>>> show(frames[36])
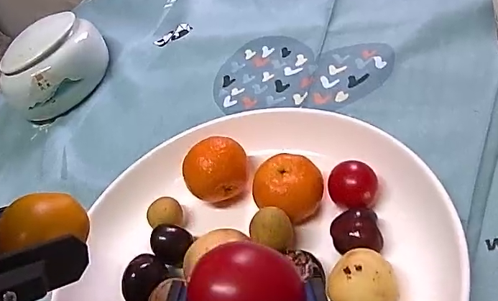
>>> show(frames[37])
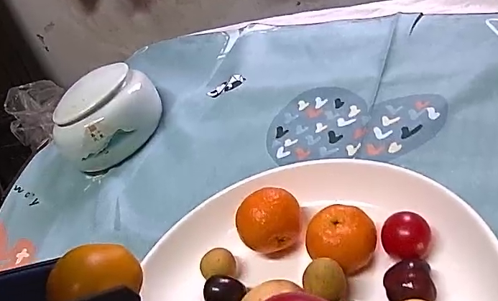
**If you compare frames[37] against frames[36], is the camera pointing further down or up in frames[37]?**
Up

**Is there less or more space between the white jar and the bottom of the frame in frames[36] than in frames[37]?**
More

